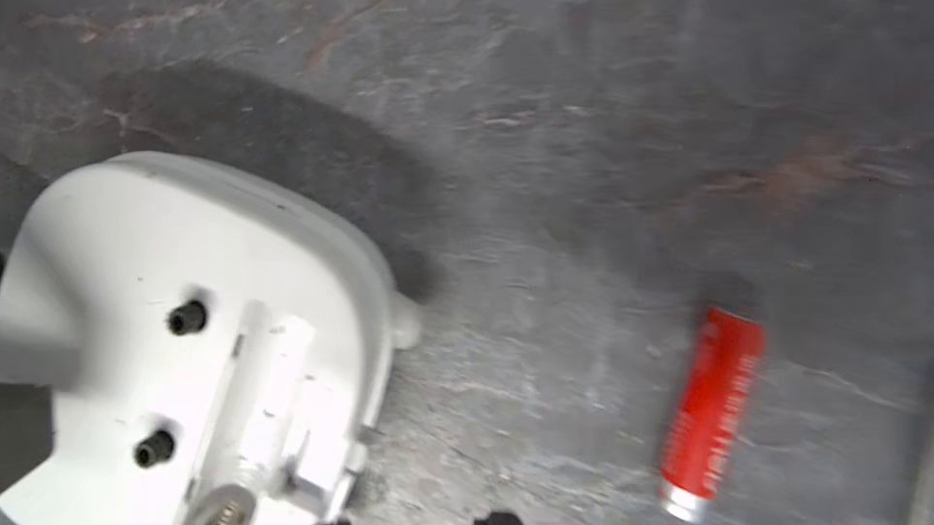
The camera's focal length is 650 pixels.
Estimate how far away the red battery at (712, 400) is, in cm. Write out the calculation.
True span ≈ 4.8 cm
Opposite edges: (679, 517), (737, 315)
Span in pixels = √((737 - 679)² + (517 - 315)²) = 210 px
Depth = focal length × true span / span in pixels = 650 × 4.8 / 210 = 14.9 cm
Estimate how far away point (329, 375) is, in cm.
14.6
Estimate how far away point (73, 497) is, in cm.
15.3
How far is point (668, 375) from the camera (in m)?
0.17
